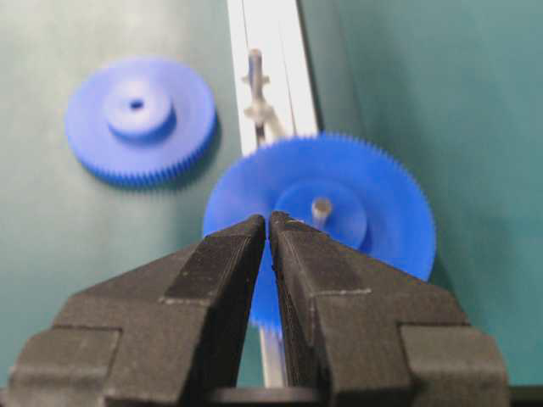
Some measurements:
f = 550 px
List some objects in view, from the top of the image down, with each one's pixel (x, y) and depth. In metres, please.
1. blue plastic gear: [136, 122]; 0.429 m
2. blue plastic gear: [379, 210]; 0.364 m

